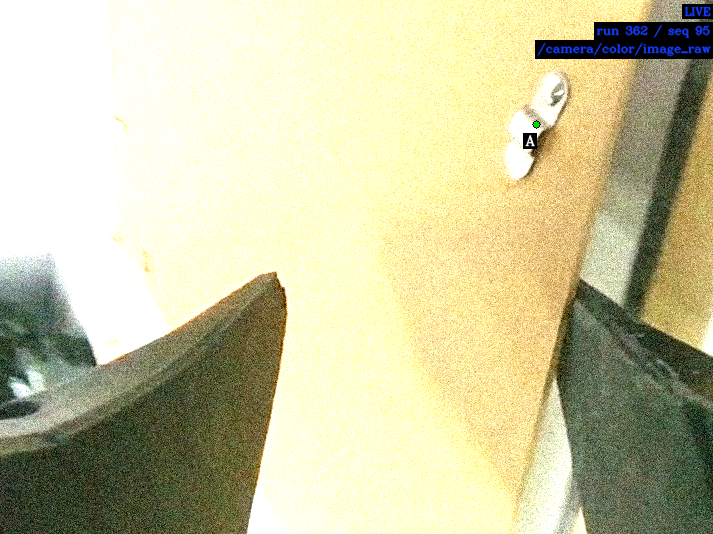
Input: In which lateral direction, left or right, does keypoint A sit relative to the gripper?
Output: Right.
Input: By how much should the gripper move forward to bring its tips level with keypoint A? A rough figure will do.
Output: About 33 mm.
